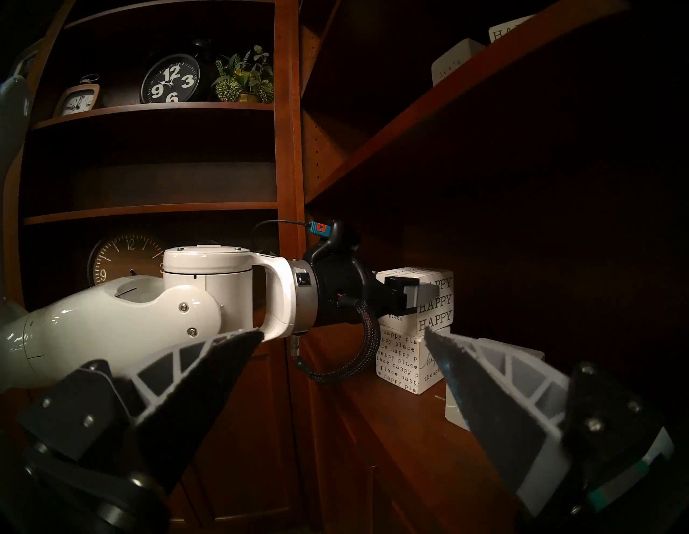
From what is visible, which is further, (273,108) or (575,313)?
(273,108)

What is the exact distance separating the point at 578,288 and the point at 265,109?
745 mm

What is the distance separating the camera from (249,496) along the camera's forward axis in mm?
678

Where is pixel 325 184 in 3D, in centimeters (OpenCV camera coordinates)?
(-2.5, -13.1, 43.6)

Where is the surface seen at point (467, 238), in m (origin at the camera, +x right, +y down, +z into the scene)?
(0.254, -0.048, 0.509)

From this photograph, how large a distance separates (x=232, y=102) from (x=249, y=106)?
4.5 centimetres

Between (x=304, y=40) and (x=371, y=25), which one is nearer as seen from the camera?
(x=371, y=25)

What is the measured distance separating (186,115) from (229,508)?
115.0 cm

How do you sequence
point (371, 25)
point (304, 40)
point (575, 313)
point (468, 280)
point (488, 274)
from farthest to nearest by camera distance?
point (304, 40) > point (468, 280) > point (488, 274) > point (371, 25) > point (575, 313)

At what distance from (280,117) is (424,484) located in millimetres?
724

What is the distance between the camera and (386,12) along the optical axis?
0.32 meters

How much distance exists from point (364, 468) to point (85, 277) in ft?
3.12

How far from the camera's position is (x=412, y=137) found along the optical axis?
216 millimetres

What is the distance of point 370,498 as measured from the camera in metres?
0.26

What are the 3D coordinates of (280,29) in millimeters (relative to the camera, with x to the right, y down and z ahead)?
(-158, -606, 593)

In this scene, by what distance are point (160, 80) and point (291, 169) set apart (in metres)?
0.54

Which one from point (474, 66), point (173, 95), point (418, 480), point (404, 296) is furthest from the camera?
point (173, 95)

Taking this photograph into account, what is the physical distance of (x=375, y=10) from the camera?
0.32 metres

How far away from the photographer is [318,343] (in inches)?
20.02

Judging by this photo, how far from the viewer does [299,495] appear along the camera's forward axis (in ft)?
2.32

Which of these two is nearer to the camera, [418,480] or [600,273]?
[418,480]

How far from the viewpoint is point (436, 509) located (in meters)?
0.16

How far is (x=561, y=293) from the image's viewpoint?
334mm
